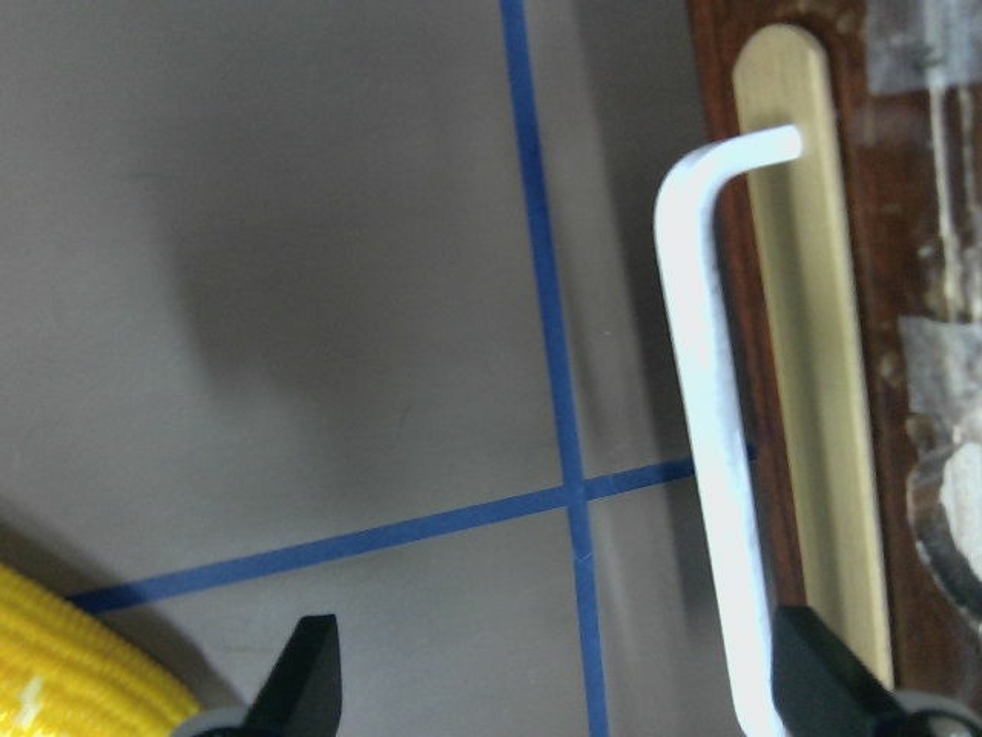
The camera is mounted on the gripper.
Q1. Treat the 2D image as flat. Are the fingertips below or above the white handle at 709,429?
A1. Below.

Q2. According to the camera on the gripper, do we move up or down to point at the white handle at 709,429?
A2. Up.

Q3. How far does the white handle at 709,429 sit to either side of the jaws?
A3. Right 3.9 centimeters.

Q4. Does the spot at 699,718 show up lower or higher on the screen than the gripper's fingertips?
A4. Lower.

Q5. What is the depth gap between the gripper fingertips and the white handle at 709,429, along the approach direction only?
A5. 1.6 centimeters.

